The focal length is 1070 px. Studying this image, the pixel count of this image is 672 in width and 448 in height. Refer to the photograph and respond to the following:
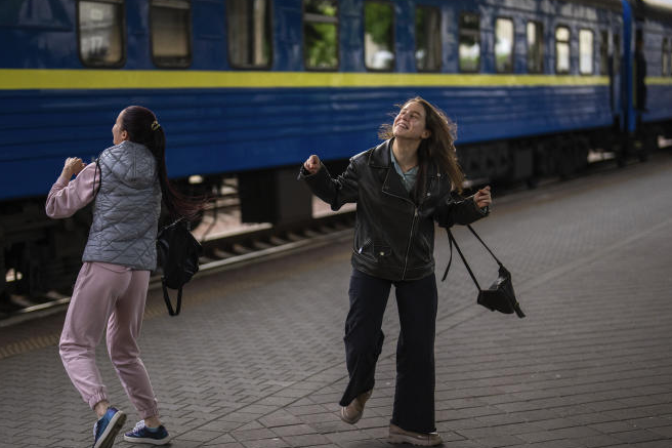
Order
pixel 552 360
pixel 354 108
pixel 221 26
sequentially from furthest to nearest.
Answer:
pixel 354 108, pixel 221 26, pixel 552 360

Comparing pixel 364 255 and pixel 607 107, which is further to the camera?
pixel 607 107

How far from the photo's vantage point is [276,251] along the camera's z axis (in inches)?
485

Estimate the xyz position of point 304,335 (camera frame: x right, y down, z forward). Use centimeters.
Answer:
(-23, 84, 800)

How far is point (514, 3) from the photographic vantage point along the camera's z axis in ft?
56.0

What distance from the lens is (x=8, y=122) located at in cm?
846

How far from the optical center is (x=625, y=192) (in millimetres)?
17928

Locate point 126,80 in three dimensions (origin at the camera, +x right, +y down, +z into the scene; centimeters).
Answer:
(-187, -128, 954)

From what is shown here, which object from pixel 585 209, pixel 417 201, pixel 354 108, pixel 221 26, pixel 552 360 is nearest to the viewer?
pixel 417 201

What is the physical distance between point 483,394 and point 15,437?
268cm

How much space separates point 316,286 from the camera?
10.1m

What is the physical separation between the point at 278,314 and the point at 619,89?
15453mm

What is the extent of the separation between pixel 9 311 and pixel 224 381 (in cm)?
325

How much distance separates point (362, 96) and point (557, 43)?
22.8 ft

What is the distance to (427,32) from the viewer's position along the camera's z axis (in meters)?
14.5

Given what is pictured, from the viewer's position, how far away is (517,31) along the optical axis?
17.3 meters

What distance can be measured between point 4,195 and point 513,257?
547 centimetres

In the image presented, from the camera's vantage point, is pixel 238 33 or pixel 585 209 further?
pixel 585 209

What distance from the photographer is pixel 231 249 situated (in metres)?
12.2

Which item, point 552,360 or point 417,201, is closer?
point 417,201

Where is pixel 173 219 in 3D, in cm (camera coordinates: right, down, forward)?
(-84, -2, 552)

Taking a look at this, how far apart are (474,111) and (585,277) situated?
239 inches

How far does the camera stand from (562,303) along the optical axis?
901 centimetres
